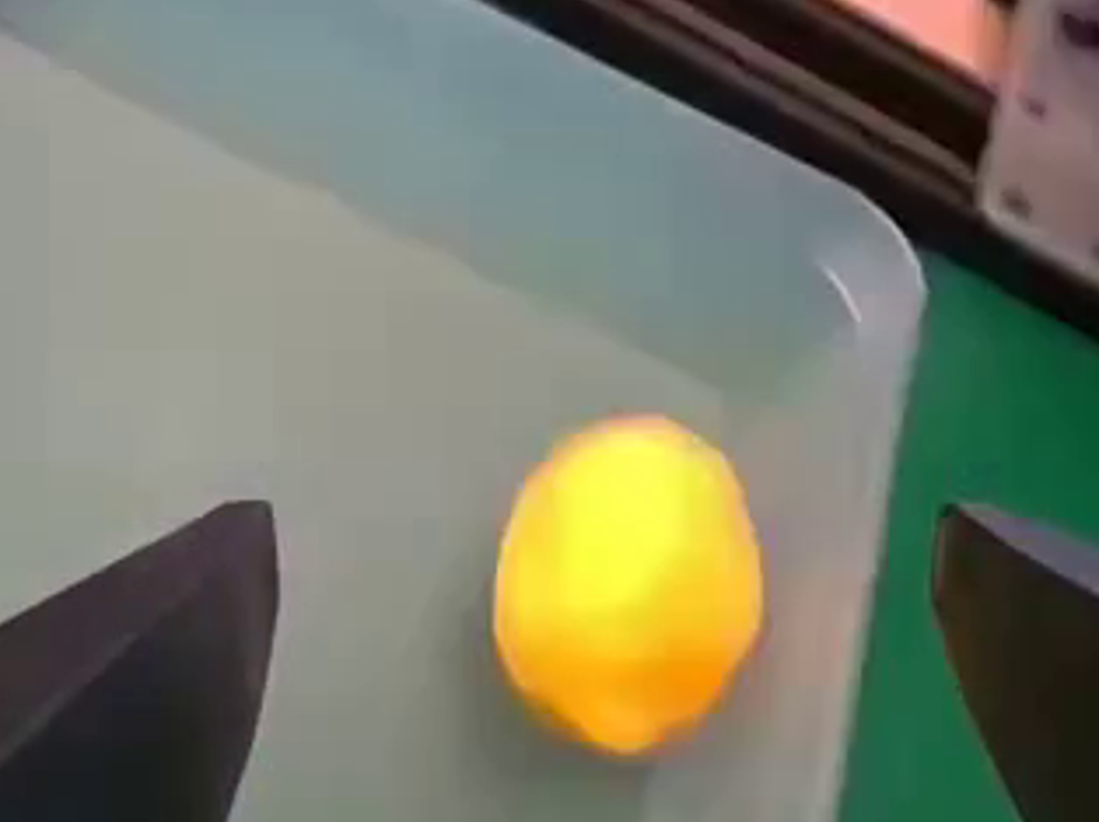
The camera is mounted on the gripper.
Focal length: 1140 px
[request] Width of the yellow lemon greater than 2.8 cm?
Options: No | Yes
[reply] Yes
